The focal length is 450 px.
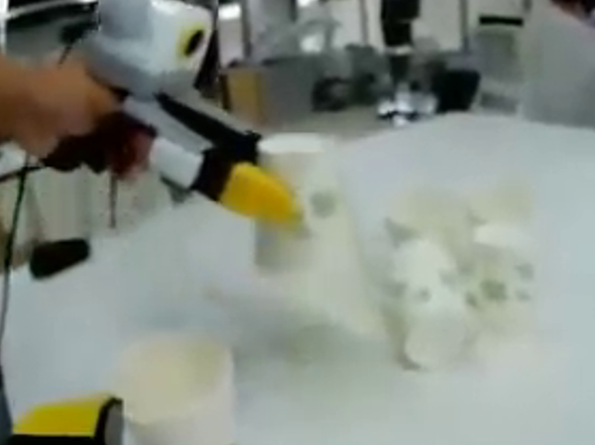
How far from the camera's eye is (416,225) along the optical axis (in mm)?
370

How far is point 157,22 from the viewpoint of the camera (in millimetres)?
260

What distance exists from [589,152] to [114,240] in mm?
877

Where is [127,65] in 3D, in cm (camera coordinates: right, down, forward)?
(-11.1, -9.7, 26.1)

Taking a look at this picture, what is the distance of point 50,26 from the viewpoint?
5068mm

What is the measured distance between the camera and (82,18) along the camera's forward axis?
17.536ft

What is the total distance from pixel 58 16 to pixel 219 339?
6.405 m

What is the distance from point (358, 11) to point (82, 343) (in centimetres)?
573.4

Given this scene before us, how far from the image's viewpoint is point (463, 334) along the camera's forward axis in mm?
311

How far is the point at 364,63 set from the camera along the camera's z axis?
5.525 metres

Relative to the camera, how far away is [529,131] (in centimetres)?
96.4

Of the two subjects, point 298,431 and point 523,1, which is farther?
point 523,1

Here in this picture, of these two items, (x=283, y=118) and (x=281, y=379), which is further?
(x=283, y=118)

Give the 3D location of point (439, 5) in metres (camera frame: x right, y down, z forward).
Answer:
(1.698, -2.734, 5.005)

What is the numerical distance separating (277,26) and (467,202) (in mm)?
5828

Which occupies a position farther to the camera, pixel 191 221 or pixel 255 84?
pixel 255 84

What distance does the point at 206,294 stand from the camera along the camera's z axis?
0.475m
